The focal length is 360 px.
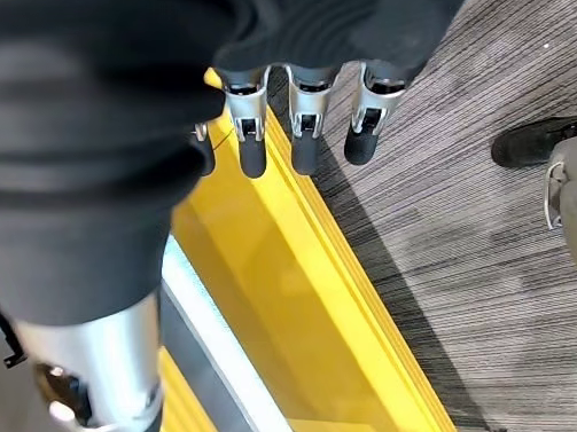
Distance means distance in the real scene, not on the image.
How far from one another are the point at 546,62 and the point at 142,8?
628mm

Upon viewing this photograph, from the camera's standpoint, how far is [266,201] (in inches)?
24.80

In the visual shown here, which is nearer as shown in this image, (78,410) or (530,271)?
(78,410)

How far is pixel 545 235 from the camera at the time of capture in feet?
1.969

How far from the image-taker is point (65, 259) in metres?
0.058

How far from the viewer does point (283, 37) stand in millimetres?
75

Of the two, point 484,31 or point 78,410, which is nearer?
point 78,410

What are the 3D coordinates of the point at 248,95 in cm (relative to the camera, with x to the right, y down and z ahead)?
(-1.6, -4.7, 14.2)

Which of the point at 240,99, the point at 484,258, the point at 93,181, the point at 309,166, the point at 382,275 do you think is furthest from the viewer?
the point at 382,275

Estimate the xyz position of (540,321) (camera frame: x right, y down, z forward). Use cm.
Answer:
(43.0, 18.1, 65.1)

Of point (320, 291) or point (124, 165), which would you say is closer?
point (124, 165)

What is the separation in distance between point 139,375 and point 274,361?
78.5cm

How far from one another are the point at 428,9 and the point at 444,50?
1.930 ft

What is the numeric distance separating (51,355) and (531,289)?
73.5 cm

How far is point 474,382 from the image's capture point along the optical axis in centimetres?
76.9

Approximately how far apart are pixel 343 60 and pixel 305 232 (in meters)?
0.522

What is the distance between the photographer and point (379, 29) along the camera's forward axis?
0.260 ft

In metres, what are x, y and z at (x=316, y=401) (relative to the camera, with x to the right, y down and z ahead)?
(0.058, 0.396, 0.776)

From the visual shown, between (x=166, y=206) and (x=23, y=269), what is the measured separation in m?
0.025

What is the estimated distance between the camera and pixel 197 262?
0.840 metres

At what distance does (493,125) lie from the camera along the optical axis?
583mm

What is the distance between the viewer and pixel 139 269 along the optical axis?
0.068 metres

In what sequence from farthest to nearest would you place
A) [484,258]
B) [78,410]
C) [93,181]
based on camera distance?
[484,258] > [78,410] > [93,181]
